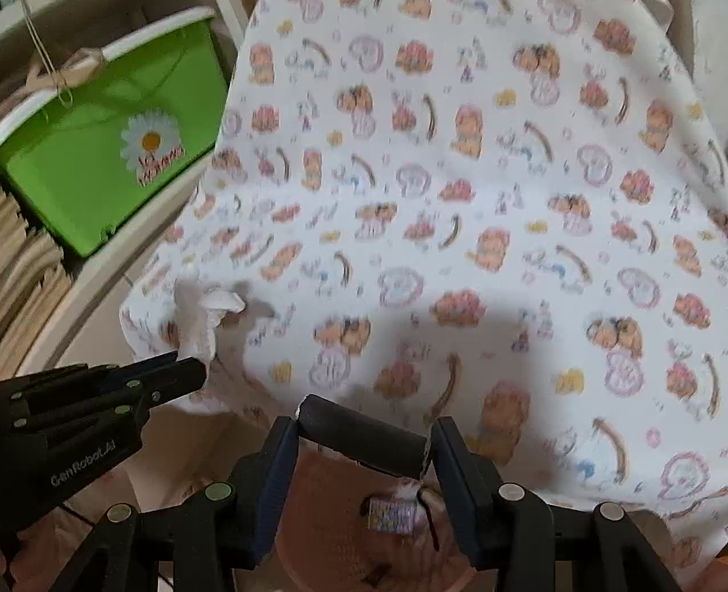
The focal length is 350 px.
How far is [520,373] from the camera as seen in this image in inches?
6.51

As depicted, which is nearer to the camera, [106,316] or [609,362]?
[609,362]

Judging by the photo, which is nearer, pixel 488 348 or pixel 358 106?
pixel 488 348

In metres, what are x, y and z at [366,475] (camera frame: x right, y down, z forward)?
(0.004, 0.274, 0.488)

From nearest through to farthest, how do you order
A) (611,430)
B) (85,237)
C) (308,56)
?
(611,430)
(308,56)
(85,237)

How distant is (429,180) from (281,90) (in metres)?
0.175

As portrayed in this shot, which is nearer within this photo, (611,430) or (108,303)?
(611,430)

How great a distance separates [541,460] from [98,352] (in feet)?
1.806

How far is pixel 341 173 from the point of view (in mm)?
341

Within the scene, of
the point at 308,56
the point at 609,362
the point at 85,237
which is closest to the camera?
the point at 609,362

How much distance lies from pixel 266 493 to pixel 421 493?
50.2 centimetres

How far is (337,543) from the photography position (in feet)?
1.399

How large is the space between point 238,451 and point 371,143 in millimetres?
618

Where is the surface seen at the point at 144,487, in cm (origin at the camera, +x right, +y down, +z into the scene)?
(-43.2, 35.9, 50.5)

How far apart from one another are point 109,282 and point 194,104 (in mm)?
331

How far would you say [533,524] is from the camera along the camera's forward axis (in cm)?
5.6

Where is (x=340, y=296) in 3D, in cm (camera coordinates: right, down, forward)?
(-1.6, 0.0, 24.0)

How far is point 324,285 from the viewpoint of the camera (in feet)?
0.828

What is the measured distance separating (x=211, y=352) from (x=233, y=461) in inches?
21.50

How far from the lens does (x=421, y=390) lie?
6.84 inches

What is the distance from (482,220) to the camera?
0.848ft

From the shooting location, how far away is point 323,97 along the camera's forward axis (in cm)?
30.0

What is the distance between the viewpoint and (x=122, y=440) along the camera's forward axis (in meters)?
0.103
